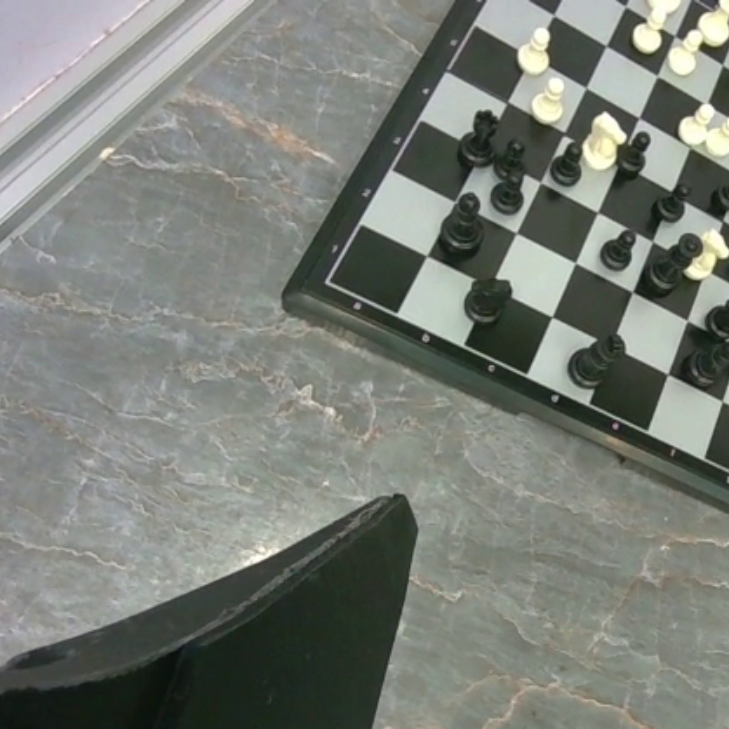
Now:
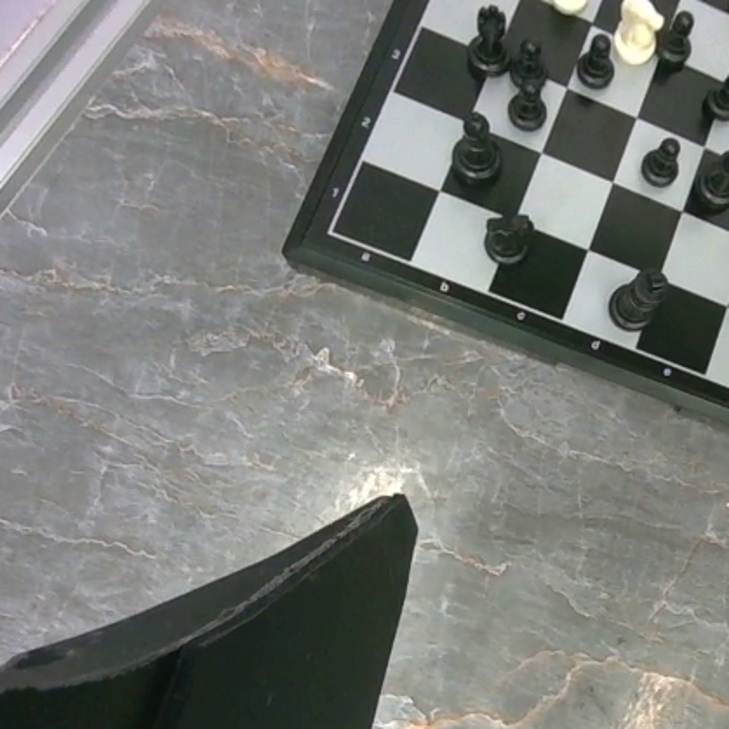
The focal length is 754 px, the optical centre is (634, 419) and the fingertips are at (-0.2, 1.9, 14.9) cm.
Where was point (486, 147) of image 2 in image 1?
[473, 222]
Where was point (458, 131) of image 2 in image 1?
[448, 207]
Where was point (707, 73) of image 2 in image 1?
[657, 183]
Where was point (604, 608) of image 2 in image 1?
[549, 636]
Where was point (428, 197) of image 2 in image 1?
[417, 260]
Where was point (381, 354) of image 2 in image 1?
[361, 394]
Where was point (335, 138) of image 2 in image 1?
[338, 203]
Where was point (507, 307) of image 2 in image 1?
[479, 359]
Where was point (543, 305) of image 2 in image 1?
[511, 360]
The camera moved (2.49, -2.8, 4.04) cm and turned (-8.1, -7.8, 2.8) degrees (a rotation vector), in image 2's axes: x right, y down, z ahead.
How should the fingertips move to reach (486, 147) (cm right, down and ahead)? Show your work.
Same point in image 1: (473, 222)
Lens distortion: small
Corrected for the turn = (473, 222) rotated by (8.1, 7.8, -2.8) degrees = (561, 114)
Disparity in x = 561 − 486 = 75 px
Pixels from centre = 561 − 634 = -73 px
Depth = (focal length × move right − pixels from centre × move ahead) ÷ disparity = (754 × 2.49 − (-73) × 4.04) ÷ 75 = (1877.46 − (-294.92)) ÷ 75 = 2172.38 ÷ 75 = 29.0 cm
Right of the camera = (x − centre x) × depth ÷ focal length = (486 − 634) × 29.0 ÷ 754 = -5.7 cm
Down from the camera = (y − centre y) × depth ÷ focal length = (147 − 419) × 29.0 ÷ 754 = -10.5 cm
Offset = (right, down, depth) − fingertips = (-5.7, -10.5, 29.0) − (-0.2, 1.9, 14.9) = (-5.5, -12.4, 14.1) cm
Is that point where the fingertips would close? no
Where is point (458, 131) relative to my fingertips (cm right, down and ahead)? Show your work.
Same point in image 1: (448, 207)
Lens distortion: small
Corrected for the turn = (448, 207) rotated by (8.1, 7.8, -2.8) degrees = (535, 101)
Disparity in x = 535 − 458 = 77 px
Pixels from centre = 535 − 634 = -99 px
Depth = (focal length × move right − pixels from centre × move ahead) ÷ disparity = (754 × 2.49 − (-99) × 4.04) ÷ 77 = (1877.46 − (-399.96)) ÷ 77 = 2277.42 ÷ 77 = 29.6 cm
Right of the camera = (x − centre x) × depth ÷ focal length = (458 − 634) × 29.6 ÷ 754 = -6.9 cm
Down from the camera = (y − centre y) × depth ÷ focal length = (131 − 419) × 29.6 ÷ 754 = -11.3 cm
Offset = (right, down, depth) − fingertips = (-6.9, -11.3, 29.6) − (-0.2, 1.9, 14.9) = (-6.7, -13.2, 14.7) cm
Is that point where the fingertips would close? no
